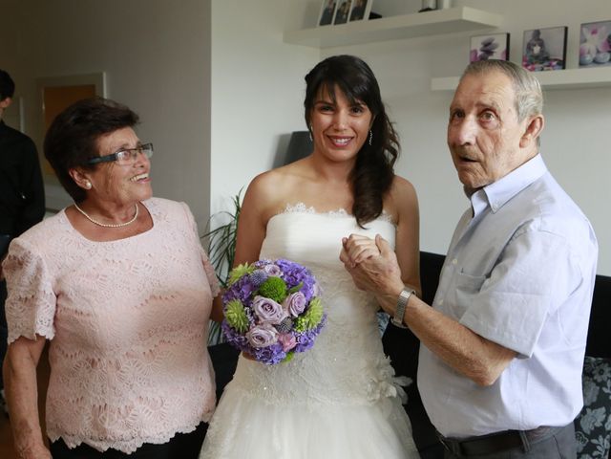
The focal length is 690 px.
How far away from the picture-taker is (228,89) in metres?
4.50

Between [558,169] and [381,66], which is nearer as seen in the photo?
[558,169]

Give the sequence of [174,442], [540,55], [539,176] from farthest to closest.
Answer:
1. [540,55]
2. [174,442]
3. [539,176]

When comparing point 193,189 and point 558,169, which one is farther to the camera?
point 193,189

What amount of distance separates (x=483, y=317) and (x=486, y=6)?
2823 millimetres

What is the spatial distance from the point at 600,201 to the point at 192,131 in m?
2.55

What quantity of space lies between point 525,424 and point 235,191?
3.26m

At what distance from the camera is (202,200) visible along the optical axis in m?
4.57

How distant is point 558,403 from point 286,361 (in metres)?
0.72

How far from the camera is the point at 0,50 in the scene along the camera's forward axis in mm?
6652

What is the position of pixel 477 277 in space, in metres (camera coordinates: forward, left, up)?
(1.64, -0.41, -0.11)

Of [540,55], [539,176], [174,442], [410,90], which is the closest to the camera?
[539,176]

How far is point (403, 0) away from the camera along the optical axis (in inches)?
168

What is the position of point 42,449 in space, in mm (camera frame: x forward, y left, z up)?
(1874, 715, -598)

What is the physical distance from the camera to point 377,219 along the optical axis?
86.8 inches

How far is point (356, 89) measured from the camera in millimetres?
2168

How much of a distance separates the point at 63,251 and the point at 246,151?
2813mm

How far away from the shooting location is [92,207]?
80.8 inches

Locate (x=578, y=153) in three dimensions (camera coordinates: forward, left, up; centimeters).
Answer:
(359, -142, 39)

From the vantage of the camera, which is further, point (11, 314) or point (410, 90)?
point (410, 90)

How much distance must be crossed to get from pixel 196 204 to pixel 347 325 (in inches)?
104

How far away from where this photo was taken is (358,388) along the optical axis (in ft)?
7.06

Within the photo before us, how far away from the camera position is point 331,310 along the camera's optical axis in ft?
7.11
